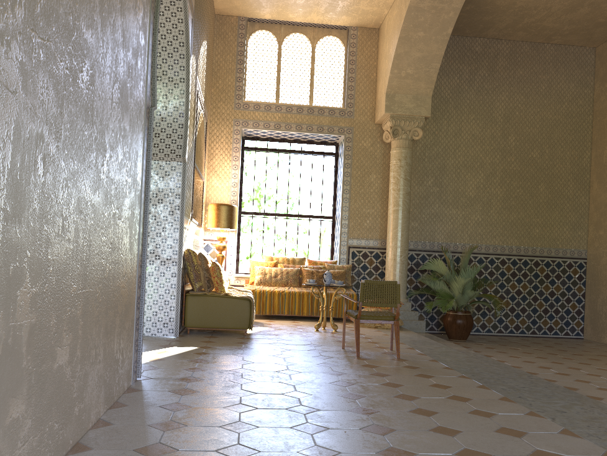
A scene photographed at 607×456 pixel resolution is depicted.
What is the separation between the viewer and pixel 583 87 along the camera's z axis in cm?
1605

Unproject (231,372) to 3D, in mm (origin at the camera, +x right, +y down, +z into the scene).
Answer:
(-903, 1813, 6791)

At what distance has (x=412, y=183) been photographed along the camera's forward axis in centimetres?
1538

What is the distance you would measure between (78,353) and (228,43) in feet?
41.3

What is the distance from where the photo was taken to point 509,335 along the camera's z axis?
50.5 feet

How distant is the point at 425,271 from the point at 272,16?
806 cm

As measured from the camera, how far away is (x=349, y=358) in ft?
27.3

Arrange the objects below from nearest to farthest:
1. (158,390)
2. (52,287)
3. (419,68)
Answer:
(52,287), (158,390), (419,68)

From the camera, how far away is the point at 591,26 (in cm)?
1484

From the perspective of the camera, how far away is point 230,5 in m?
14.6

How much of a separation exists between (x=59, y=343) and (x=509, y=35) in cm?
1533

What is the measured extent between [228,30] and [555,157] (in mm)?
9784

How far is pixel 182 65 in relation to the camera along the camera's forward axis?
9.70m

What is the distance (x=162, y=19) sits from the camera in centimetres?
924

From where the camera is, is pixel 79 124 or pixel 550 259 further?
pixel 550 259

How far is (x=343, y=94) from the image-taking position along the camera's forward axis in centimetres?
1558

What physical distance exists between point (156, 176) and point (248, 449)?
21.8 feet

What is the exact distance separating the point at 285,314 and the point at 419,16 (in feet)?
25.0

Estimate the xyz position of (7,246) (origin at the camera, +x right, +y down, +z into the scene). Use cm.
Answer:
(-148, 9, 274)

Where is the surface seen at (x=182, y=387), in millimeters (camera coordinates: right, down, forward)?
(-1307, 1731, 5866)

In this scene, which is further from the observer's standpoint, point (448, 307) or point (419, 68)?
point (419, 68)

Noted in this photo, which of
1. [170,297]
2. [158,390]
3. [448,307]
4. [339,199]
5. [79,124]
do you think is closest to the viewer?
[79,124]

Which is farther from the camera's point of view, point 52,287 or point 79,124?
point 79,124
